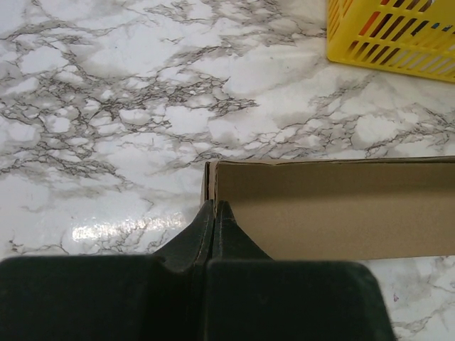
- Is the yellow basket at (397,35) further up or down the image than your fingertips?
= up
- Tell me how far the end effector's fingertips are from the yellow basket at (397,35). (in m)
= 0.35
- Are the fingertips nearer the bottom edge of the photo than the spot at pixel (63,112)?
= yes
